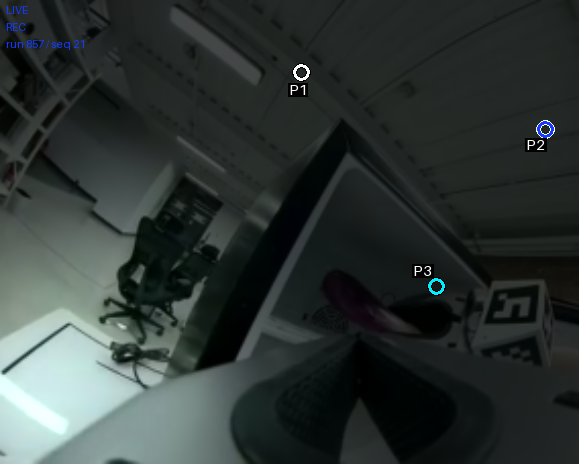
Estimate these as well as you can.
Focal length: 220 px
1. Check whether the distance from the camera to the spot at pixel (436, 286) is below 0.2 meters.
no
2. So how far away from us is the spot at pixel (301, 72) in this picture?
Maybe 1.74 meters.
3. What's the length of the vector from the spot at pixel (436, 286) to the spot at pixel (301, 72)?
About 2.09 meters.
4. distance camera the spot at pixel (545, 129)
Roughly 0.86 meters.
